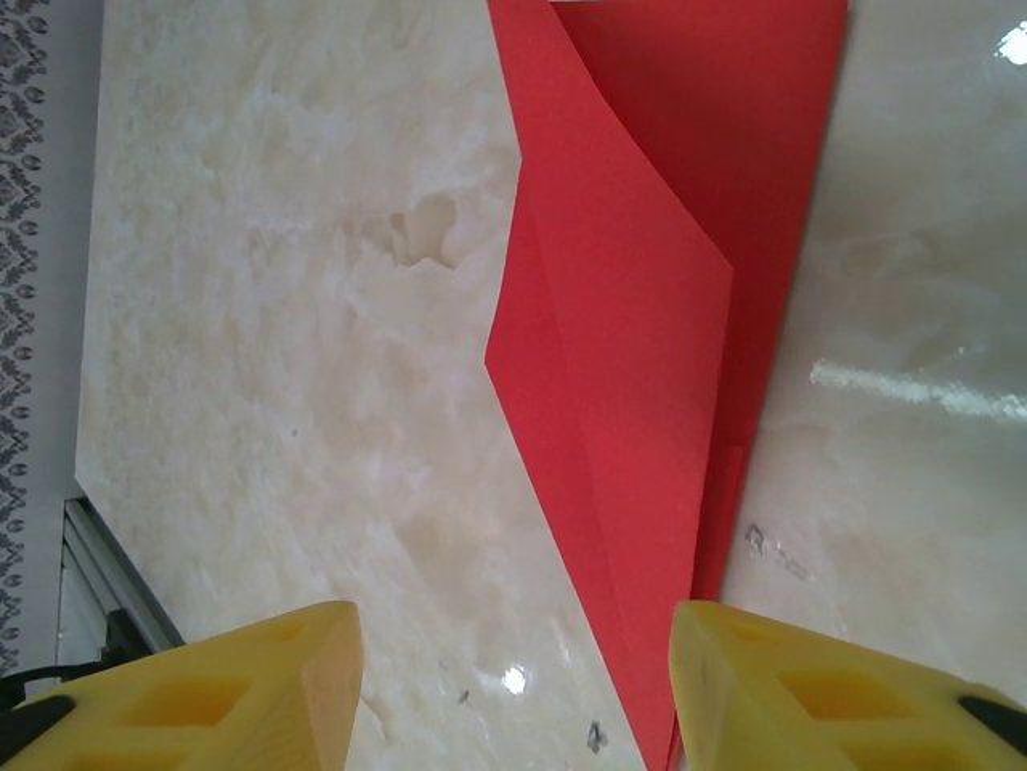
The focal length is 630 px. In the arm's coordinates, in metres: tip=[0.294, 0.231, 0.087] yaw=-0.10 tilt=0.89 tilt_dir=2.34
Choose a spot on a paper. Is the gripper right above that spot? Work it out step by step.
Paper: pixel (671, 119)
Where the gripper would land: (741, 558)
Error right in the picture ≈ -0.010 m
Error up in the picture ≈ 0.107 m
Picture right, in the arm's axes = (cos(yaw), sin(yaw)) = (cos(-0.10), sin(-0.10)) = (0.995, -0.100)
Picture up, in the arm's axes = (-sin(yaw), cos(yaw)) = (0.100, 0.995)
Move = error right * picture right + error up * picture up = -0.010 * (0.995, -0.100) + 0.107 * (0.100, 0.995) = (0.001, 0.107) m
Target = tip + move = (0.294, 0.231) + (0.001, 0.107) = (0.295, 0.338) m
Length of the move = sqrt(0.001^2 + 0.107^2) = 0.107 m
Lined up (within 0.02 m)? 0.107 >= 0.02, so no
